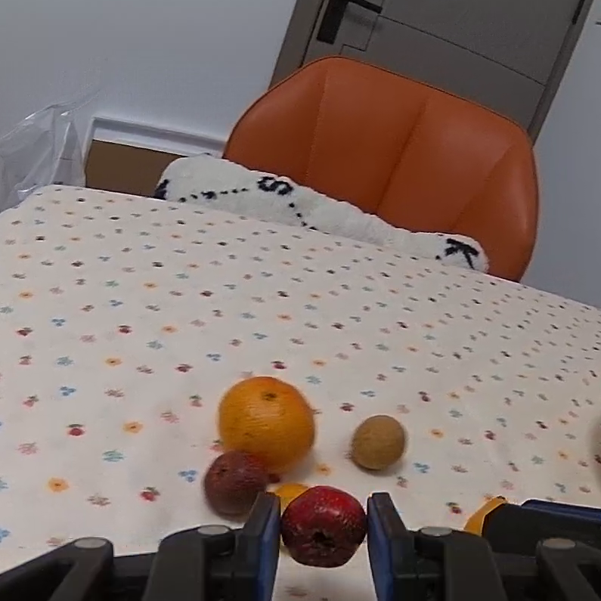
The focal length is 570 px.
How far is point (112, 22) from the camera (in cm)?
128.0
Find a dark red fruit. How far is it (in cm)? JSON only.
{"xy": [234, 481], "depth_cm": 20.9}
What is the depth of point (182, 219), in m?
0.444
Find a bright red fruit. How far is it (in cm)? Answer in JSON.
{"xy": [323, 525], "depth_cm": 14.2}
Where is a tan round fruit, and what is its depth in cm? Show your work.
Location: (378, 442)
Endpoints: (377, 415), (377, 472)
Size in the image = 472 − 415 = 57 px
True size ≈ 2.7 cm
Distance from the camera = focal length × true size / size in the image = 570 × 2.7 / 57 = 27.0 cm
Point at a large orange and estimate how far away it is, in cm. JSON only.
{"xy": [266, 425], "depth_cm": 22.6}
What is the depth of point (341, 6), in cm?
136.6
